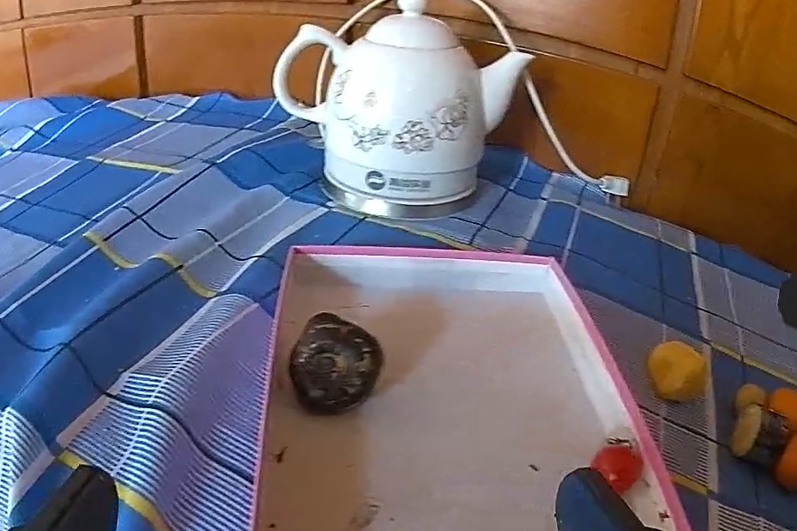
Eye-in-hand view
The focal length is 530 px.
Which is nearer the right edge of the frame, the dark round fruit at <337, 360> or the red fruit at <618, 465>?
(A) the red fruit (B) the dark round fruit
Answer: A
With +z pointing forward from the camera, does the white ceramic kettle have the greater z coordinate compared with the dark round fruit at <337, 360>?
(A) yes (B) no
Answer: A
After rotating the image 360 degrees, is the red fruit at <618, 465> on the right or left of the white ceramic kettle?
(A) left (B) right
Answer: B
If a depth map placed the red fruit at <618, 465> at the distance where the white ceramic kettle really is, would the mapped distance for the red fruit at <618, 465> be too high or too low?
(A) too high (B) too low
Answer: A
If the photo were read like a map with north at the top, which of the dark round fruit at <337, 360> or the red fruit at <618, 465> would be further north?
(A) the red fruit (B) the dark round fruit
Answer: B
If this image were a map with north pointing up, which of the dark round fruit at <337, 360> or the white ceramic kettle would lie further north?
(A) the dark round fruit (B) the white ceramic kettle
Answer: B
